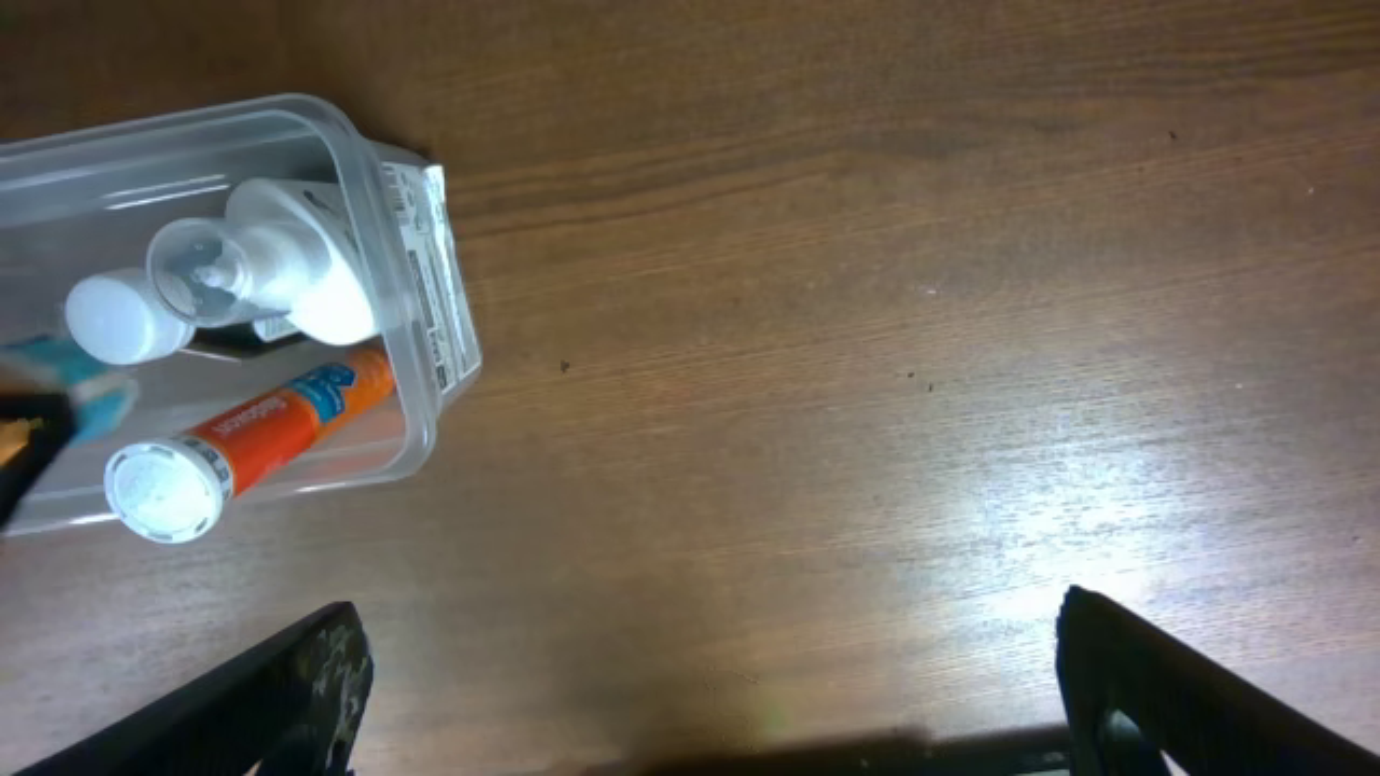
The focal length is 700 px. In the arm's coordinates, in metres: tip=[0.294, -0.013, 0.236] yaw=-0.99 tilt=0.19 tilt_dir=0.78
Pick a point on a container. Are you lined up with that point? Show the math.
Container: at (212, 141)
Spot straight below the gripper: (706, 336)
Error right in the picture ≈ -0.163 m
Error up in the picture ≈ 0.080 m
Picture right, in the arm's axes = (cos(yaw), sin(yaw)) = (cos(-0.99), sin(-0.99)) = (0.549, -0.836)
Picture up, in the arm's axes = (-sin(yaw), cos(yaw)) = (0.836, 0.549)
Move = error right · picture right + error up · picture up = -0.163 · (0.549, -0.836) + 0.080 · (0.836, 0.549) = (-0.023, 0.180) m
Goal = tip + move = (0.294, -0.013) + (-0.023, 0.180) = (0.271, 0.167) m
Distance to move = √((-0.023)² + 0.180²) = 0.181 m
Lined up (within 0.02 m)? 0.181 ≥ 0.02, so no
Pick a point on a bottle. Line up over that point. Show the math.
Bottle: at (251, 266)
Spot straight below the gripper: (706, 336)
Error right in the picture ≈ -0.131 m
Error up in the picture ≈ 0.042 m
Picture right, in the arm's axes = (cos(yaw), sin(yaw)) = (cos(-0.99), sin(-0.99)) = (0.549, -0.836)
Picture up, in the arm's axes = (-sin(yaw), cos(yaw)) = (0.836, 0.549)
Move = error right · picture right + error up · picture up = -0.131 · (0.549, -0.836) + 0.042 · (0.836, 0.549) = (-0.037, 0.133) m
Goal = tip + move = (0.294, -0.013) + (-0.037, 0.133) = (0.257, 0.120) m
Distance to move = √((-0.037)² + 0.133²) = 0.138 m
Lined up already (within 0.02 m)? 0.138 ≥ 0.02, so no
